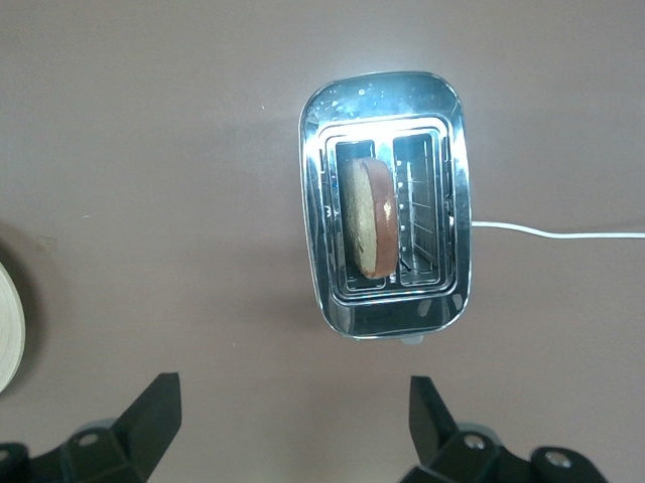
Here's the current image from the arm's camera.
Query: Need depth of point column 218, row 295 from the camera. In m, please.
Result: 0.567
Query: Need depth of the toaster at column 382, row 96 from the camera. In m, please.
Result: 0.345
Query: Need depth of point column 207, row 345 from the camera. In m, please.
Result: 0.579
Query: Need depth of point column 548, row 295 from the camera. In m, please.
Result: 0.562
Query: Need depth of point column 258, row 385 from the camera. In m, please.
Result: 0.589
